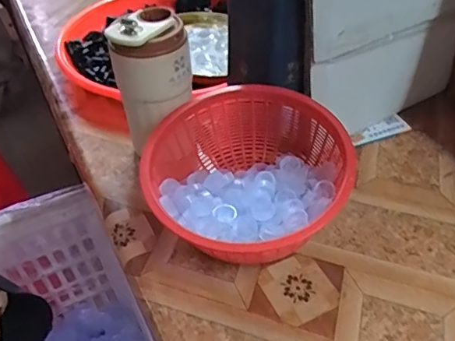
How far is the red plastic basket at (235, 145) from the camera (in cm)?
45.0
